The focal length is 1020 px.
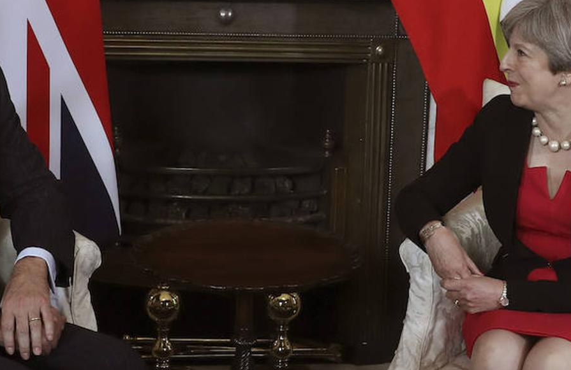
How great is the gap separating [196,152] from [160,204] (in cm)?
24

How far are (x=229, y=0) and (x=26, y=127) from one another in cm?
71

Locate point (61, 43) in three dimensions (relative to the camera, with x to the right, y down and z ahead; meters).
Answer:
(-0.57, -0.36, 2.57)

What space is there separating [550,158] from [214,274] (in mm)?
746

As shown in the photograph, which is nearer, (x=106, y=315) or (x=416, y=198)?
(x=416, y=198)

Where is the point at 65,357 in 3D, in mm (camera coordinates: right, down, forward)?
(-400, 314, 1849)

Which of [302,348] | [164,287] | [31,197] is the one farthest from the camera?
[302,348]

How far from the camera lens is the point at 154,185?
3137 mm

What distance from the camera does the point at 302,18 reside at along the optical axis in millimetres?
2973

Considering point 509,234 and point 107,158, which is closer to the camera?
point 509,234

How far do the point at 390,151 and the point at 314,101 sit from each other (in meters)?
0.36

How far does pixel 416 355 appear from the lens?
209 centimetres

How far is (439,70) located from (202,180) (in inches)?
33.7

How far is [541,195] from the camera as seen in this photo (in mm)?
2123

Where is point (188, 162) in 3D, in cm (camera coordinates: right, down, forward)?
(-31, -7, 322)

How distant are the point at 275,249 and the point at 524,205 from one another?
23.1 inches

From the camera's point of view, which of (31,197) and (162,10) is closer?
(31,197)

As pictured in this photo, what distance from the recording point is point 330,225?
3.19 metres

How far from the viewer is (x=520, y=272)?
2136 mm

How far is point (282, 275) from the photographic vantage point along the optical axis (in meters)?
2.21

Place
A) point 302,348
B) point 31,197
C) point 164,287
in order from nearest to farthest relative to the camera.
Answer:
point 31,197, point 164,287, point 302,348

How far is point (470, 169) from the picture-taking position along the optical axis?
2.24 meters

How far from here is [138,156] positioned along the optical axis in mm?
3206
